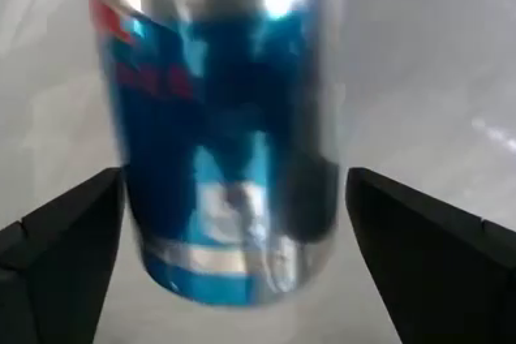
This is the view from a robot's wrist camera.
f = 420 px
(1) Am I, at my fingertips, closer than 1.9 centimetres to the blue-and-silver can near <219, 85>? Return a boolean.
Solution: False
